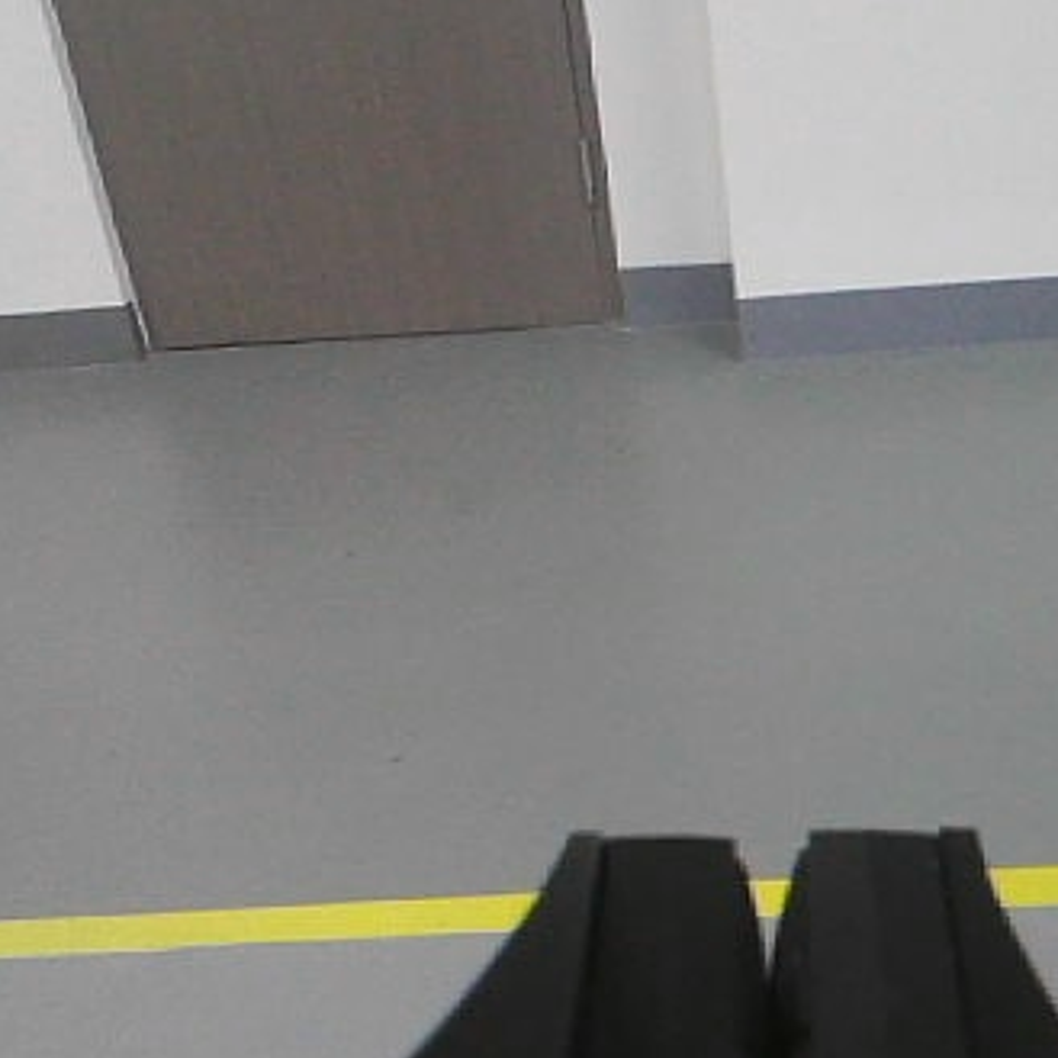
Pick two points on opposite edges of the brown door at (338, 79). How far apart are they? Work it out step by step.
Physical size ≈ 89.4 cm
Edges: (80, 94), (590, 65)
Size in the image = √((590 − 80)² + (94 − 65)²) = 511 px
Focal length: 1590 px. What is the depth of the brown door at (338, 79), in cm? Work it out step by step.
Distance from the camera = focal length × physical size / size in the image = 1590 × 89.4 / 511 = 278.2 cm
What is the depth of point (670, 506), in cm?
222.7
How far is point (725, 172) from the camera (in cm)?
257.4
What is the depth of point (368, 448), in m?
2.511
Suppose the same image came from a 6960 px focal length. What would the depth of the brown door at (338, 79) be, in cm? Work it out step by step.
Distance from the camera = focal length × physical size / size in the image = 6960 × 89.4 / 511 = 1217.7 cm
